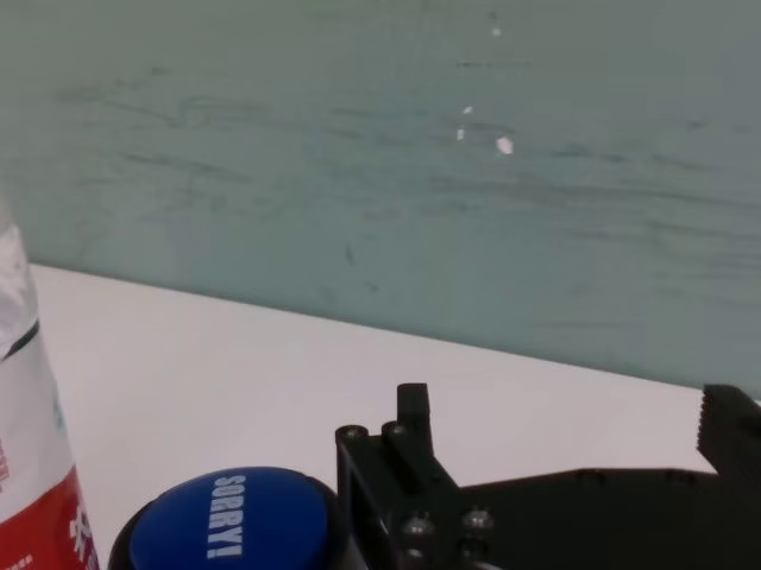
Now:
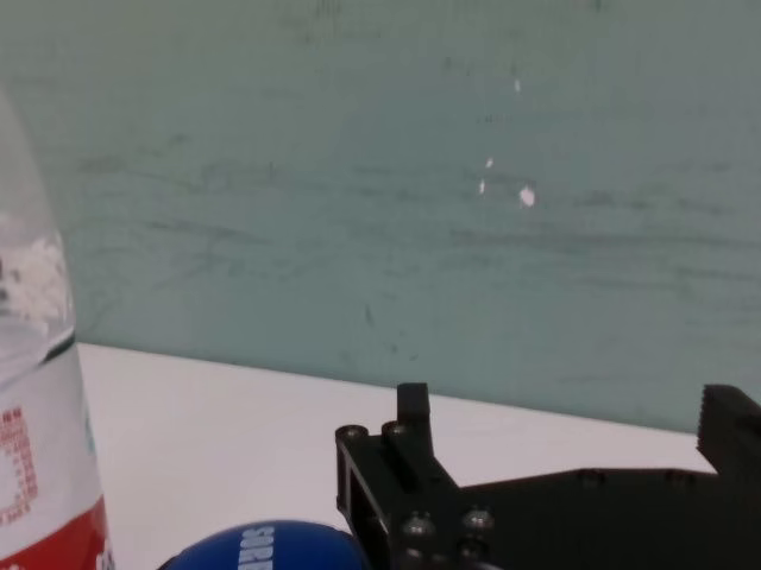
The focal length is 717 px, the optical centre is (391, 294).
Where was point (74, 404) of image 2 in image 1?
[41, 388]
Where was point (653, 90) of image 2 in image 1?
[634, 43]
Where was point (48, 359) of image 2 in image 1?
[12, 352]
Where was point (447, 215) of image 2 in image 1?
[427, 161]
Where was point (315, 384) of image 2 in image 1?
[296, 322]
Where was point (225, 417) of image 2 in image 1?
[207, 354]
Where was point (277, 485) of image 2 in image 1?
[255, 425]
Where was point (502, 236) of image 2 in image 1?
[480, 185]
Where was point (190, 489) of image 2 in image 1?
[172, 428]
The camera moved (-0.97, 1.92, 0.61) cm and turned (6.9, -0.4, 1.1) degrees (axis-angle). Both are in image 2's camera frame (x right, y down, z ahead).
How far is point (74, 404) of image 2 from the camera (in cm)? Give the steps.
In image 1: (41, 388)
Lens distortion: small
With the camera's turn undone = (41, 388) rotated by (-6.9, 0.4, -1.1) degrees = (42, 484)
Parallax in y = 484 − 404 = 80 px
Pixels from centre = 484 − 294 = 190 px
Depth = (focal length × move down − pixels from centre × move ahead) / parallax = (717 × 1.92 − 190 × 0.61) / 80 = (1376.64 − 115.9) / 80 = 1260.74 / 80 = 15.8 cm
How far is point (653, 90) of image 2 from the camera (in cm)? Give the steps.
In image 1: (634, 43)
Lens distortion: small
With the camera's turn undone = (634, 43) rotated by (-6.9, 0.4, -1.1) degrees = (627, 132)
Parallax in y = 132 − 90 = 42 px
Pixels from centre = 132 − 294 = -162 px
Depth = (focal length × move down − pixels from centre × move ahead) / parallax = (717 × 1.92 − (-162) × 0.61) / 42 = (1376.64 − (-98.82)) / 42 = 1475.46 / 42 = 35.1 cm
